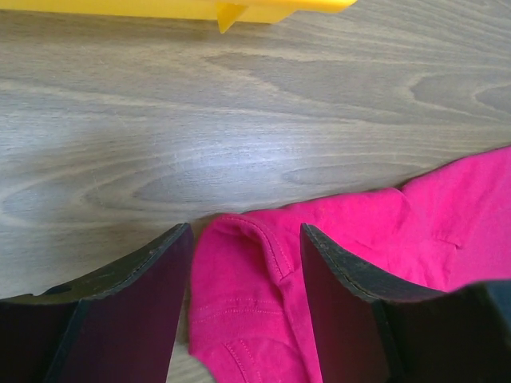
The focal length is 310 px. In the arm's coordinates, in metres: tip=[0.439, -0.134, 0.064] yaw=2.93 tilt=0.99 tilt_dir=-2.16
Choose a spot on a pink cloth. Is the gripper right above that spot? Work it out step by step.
Pink cloth: at (437, 231)
Where the gripper would land: (219, 224)
Gap right in the picture ≈ 0.229 m
Gap up in the picture ≈ -0.020 m
Picture right, in the arm's axes = (cos(yaw), sin(yaw)) = (cos(2.93), sin(2.93)) = (-0.978, 0.210)
Picture up, in the arm's axes = (-sin(yaw), cos(yaw)) = (-0.210, -0.978)
Move = gap right × picture right + gap up × picture up = 0.229 × (-0.978, 0.210) + (-0.020) × (-0.210, -0.978) = (-0.220, 0.068) m
Target = tip + move = (0.439, -0.134) + (-0.220, 0.068) = (0.219, -0.066) m
Length of the move = √((-0.220)² + 0.068²) = 0.230 m
Lined up (within 0.02 m)? 0.230 ≥ 0.02, so no
